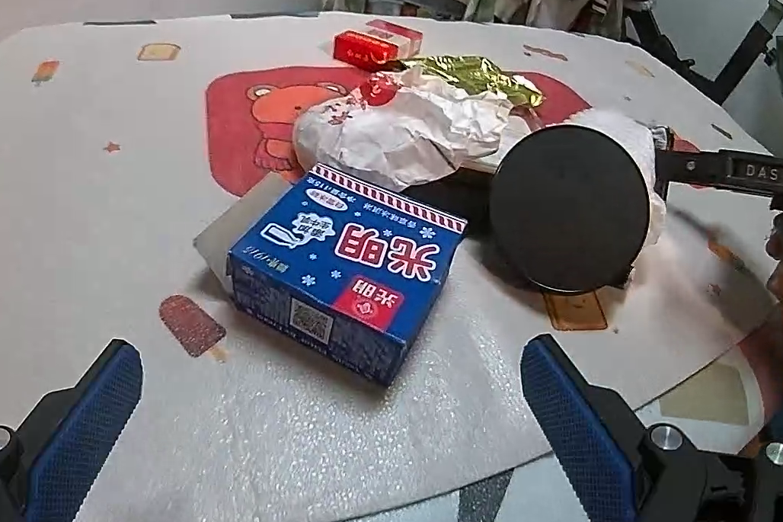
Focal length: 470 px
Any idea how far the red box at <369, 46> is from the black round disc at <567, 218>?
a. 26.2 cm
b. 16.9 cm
a
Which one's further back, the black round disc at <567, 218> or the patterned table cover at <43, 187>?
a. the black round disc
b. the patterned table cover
b
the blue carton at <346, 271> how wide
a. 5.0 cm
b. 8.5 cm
b
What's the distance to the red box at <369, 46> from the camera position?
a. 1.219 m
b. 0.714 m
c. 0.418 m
c
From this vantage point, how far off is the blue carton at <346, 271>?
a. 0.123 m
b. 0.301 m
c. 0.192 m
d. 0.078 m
c
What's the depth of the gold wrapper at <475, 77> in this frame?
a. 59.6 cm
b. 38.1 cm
b
